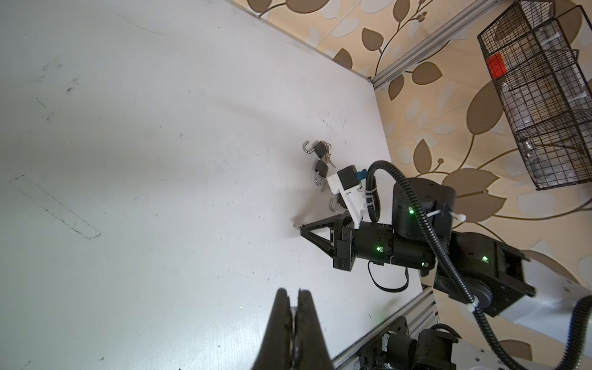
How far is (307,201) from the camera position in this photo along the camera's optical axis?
0.45 m

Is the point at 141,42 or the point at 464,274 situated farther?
the point at 141,42

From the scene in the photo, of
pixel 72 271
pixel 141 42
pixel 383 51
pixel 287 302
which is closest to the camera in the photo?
pixel 287 302

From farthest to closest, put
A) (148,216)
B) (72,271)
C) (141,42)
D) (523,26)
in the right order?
(523,26)
(141,42)
(148,216)
(72,271)

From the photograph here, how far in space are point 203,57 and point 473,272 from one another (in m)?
0.51

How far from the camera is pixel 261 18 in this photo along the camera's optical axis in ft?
1.74

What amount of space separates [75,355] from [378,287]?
531 millimetres

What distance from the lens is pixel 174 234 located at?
28.6 cm

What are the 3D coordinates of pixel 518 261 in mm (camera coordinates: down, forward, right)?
(87, 253, 272)

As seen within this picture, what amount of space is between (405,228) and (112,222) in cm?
36.8

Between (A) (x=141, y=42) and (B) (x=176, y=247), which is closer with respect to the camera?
(B) (x=176, y=247)

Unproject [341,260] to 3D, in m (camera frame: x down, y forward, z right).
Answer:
(0.107, 0.315, 0.070)

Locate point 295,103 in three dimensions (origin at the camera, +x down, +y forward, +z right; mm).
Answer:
(-186, 502, -1)

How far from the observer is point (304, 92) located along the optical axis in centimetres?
53.5

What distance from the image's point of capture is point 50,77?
24.9 cm

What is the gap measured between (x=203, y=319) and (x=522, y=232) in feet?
2.49

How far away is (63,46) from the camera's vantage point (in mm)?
263

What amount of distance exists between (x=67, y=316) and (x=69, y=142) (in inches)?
7.06

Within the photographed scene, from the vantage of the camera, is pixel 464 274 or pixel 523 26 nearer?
pixel 464 274

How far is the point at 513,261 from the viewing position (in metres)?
0.25

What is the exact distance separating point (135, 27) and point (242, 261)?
381 millimetres

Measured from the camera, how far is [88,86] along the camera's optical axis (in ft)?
0.88

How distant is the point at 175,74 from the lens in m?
0.34
